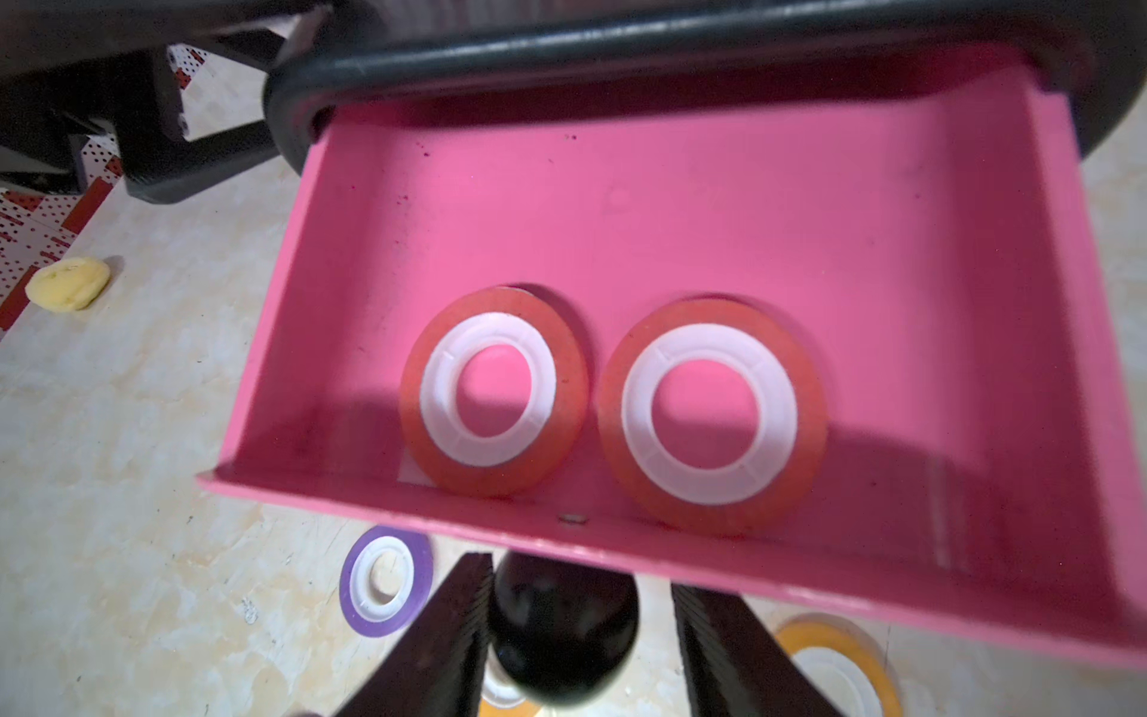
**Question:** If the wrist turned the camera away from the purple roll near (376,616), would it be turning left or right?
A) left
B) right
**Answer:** B)

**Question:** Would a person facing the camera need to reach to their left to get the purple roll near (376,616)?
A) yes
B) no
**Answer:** B)

